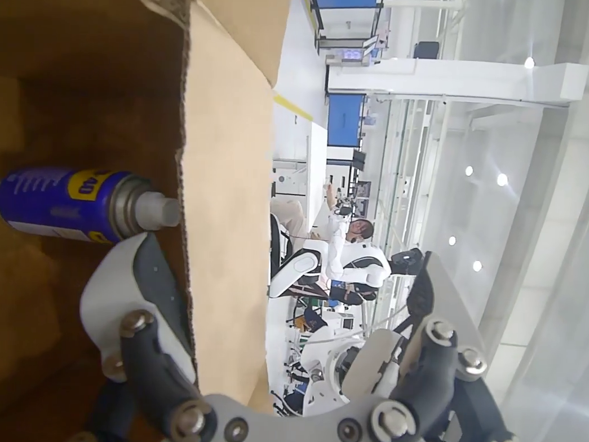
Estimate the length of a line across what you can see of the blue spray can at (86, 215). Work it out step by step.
Real size ≈ 4.1 cm
Opposite edges: (85, 241), (89, 169)
Size in pixels = sqrt((89 - 85)^2 + (241 - 169)^2) = 72 px
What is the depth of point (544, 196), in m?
5.45
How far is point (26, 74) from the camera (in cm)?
14.7
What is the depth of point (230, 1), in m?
0.11
